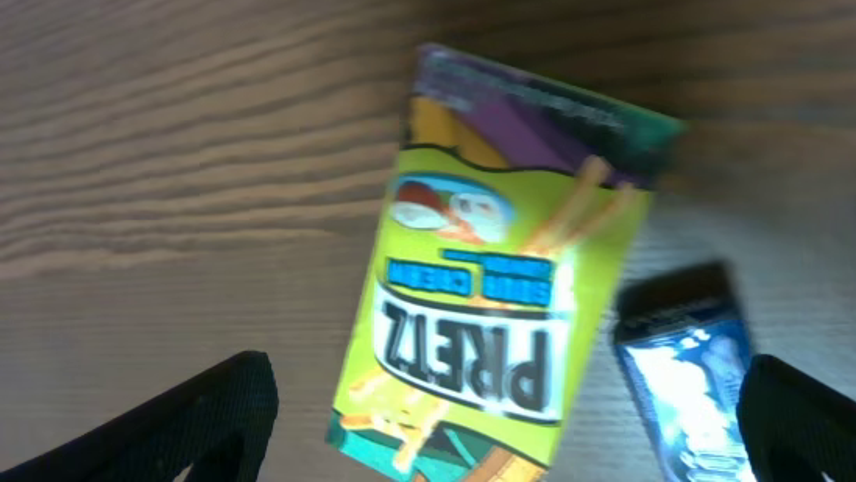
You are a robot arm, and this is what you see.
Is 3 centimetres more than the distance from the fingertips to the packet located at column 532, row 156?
No.

